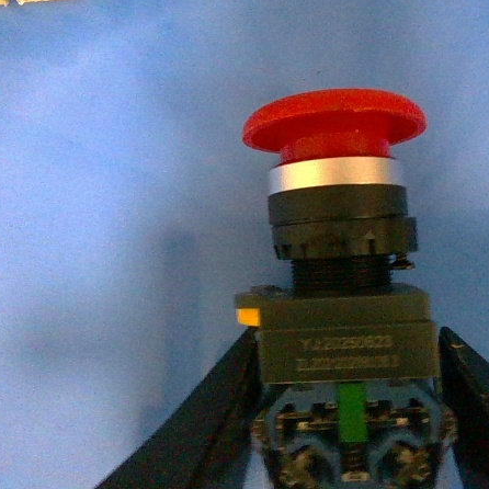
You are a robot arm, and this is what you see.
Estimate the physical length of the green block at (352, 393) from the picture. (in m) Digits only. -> 0.010
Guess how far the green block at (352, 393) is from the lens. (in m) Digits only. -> 0.075
